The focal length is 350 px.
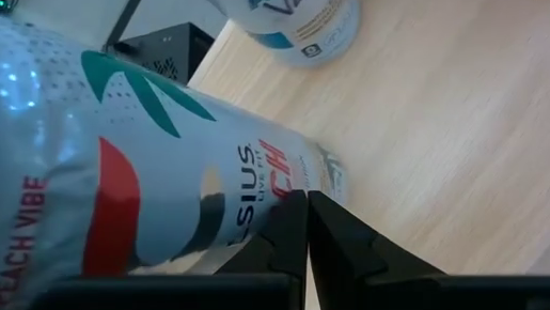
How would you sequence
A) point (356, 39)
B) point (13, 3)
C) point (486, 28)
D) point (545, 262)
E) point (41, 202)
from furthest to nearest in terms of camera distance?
point (13, 3) → point (356, 39) → point (486, 28) → point (545, 262) → point (41, 202)

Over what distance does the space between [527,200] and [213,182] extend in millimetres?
130

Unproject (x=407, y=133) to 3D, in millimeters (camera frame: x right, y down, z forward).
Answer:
(62, -10, 163)

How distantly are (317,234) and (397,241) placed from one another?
0.278ft

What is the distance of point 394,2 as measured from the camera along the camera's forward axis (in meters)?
0.177

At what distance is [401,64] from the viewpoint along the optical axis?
0.170 metres

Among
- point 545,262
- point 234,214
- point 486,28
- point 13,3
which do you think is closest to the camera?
point 234,214

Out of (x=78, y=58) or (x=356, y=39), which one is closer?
(x=78, y=58)

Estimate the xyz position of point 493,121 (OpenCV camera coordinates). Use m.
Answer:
(0.095, -0.015, 0.149)

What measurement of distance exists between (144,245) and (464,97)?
14.7 centimetres

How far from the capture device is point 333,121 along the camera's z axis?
17.8 centimetres

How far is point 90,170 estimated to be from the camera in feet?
0.202

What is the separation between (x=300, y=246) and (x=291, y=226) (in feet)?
0.034

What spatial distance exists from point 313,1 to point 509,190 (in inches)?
4.43

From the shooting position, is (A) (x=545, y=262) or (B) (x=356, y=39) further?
(B) (x=356, y=39)

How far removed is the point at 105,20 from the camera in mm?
1656

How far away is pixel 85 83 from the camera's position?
0.219 feet

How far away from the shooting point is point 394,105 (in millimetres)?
168

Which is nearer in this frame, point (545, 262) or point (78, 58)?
point (78, 58)

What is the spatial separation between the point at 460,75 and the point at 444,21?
0.029 meters

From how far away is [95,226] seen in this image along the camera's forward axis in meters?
0.063

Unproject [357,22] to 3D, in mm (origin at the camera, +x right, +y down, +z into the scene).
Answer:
(43, -69, 179)

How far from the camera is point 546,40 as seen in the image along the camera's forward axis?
14.7 cm
